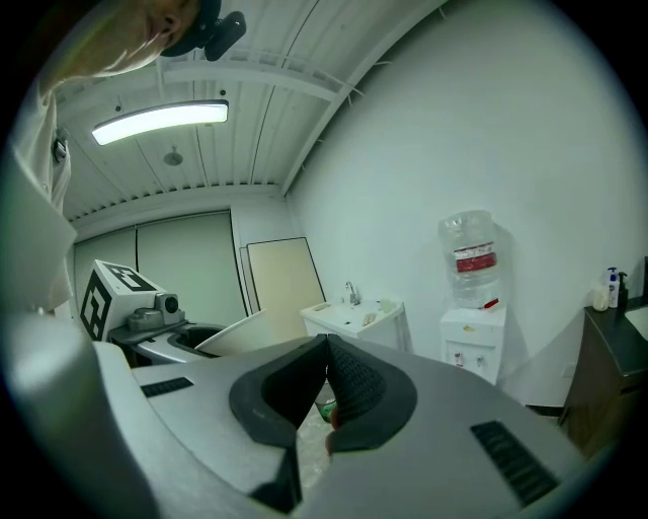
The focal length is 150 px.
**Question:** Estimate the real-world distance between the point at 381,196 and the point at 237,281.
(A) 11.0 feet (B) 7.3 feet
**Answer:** (B) 7.3 feet

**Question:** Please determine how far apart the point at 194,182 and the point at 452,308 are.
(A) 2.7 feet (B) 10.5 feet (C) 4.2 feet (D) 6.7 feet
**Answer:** (B) 10.5 feet

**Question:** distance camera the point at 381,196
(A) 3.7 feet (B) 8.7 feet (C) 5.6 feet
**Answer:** (A) 3.7 feet

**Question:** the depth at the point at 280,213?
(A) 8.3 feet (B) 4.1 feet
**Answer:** (A) 8.3 feet

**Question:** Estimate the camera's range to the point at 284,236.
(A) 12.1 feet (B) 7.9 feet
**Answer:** (B) 7.9 feet

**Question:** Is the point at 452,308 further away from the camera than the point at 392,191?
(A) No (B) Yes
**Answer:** (A) No

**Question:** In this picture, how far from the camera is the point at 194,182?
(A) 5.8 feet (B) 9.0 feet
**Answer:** (A) 5.8 feet

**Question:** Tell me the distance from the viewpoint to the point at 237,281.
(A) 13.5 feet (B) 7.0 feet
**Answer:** (B) 7.0 feet

